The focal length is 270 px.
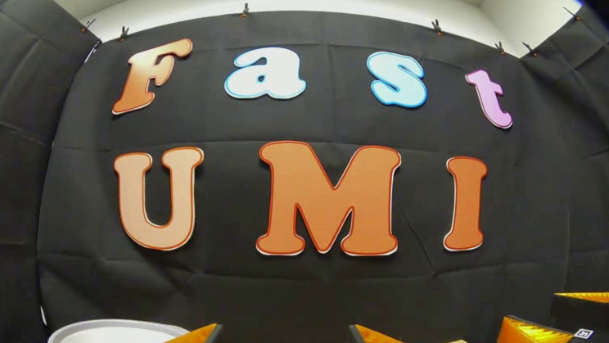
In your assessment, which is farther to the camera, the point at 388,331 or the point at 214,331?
the point at 388,331

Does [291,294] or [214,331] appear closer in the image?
[214,331]

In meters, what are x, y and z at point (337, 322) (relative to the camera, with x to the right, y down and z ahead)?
(0.083, 0.379, 0.491)

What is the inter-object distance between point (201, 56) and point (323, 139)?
0.438m

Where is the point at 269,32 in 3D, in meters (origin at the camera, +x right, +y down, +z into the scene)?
(-0.088, -0.462, 0.656)

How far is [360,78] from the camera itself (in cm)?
62.3

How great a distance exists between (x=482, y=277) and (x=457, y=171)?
320mm

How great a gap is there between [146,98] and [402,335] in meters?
0.963

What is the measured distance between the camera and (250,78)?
24.06 inches

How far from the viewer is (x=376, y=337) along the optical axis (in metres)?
0.106

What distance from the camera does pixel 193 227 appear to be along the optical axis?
20.42 inches

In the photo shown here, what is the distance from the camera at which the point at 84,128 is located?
57.4 centimetres

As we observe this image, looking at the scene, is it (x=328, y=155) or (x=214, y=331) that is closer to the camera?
(x=214, y=331)

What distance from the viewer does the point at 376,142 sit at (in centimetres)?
58.1

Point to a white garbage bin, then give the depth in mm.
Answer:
(108, 342), 254 mm

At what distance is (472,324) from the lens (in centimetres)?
48.9

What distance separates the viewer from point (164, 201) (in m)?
0.533

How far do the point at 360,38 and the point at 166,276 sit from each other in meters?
0.871
